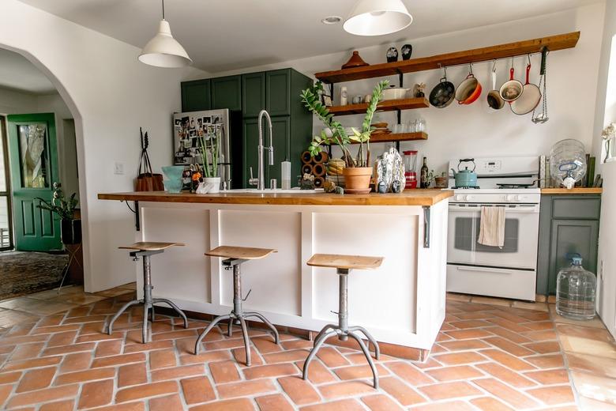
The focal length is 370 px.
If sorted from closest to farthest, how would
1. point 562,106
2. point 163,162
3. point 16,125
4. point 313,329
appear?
point 313,329
point 562,106
point 163,162
point 16,125

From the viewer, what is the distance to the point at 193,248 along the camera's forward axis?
272 centimetres

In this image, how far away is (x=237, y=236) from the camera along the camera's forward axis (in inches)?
100

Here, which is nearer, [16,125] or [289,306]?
[289,306]

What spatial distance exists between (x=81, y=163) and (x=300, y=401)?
10.3 ft

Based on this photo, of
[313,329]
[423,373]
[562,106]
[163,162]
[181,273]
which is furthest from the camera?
[163,162]

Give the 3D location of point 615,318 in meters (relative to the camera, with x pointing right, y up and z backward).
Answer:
(1.99, -0.73, -2.38)

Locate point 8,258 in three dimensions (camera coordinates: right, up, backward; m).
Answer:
(-4.34, -0.76, -5.35)

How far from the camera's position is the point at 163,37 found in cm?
254

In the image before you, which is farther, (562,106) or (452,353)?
(562,106)

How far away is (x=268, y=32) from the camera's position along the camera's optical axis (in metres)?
3.77

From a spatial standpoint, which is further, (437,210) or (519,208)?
(519,208)

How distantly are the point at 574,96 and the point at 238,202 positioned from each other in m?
3.26

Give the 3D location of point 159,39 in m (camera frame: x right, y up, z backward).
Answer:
(-1.02, 1.14, -2.53)

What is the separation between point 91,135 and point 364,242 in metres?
3.01

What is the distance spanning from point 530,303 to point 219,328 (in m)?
2.61

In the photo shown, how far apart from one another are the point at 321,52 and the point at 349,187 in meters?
2.76

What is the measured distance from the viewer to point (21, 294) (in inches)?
140

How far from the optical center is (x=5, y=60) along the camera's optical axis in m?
4.46

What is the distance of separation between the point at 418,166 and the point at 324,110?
217 centimetres

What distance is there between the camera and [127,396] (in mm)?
1791

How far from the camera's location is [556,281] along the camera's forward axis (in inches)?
124

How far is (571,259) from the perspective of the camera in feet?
9.84
